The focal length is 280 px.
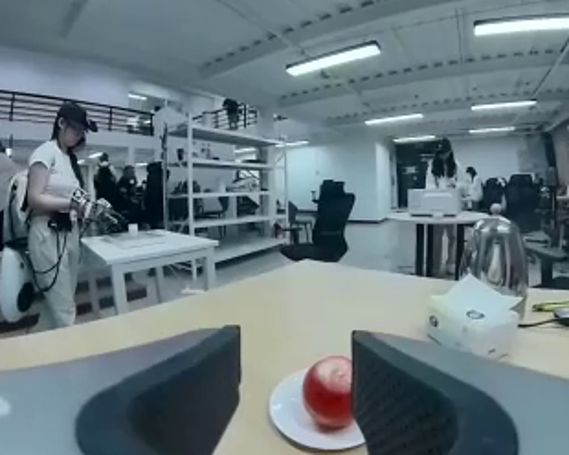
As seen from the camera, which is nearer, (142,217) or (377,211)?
(142,217)

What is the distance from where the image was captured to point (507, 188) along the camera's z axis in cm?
307.5

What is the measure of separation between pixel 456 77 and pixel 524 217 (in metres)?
2.340

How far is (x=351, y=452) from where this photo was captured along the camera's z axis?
253mm

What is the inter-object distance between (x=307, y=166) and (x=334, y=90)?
177.9 centimetres

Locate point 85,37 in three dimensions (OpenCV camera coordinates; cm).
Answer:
(-221.8, -199.5, 225.3)

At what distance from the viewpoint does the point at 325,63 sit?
2737 mm

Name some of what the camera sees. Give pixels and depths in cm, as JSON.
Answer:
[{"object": "apple", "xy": [331, 391], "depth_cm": 26.8}]

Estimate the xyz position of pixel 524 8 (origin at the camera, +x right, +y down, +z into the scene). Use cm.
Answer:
(237.2, -211.5, 166.8)

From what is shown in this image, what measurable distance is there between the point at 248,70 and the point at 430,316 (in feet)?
13.479

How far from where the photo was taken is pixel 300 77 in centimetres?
396.2

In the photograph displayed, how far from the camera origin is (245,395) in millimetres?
365

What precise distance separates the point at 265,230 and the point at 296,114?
2.253 m

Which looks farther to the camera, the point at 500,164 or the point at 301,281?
the point at 500,164

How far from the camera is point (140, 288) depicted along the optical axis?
260.6cm

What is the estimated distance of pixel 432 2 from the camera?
1.759 metres

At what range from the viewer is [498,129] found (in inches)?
155.21
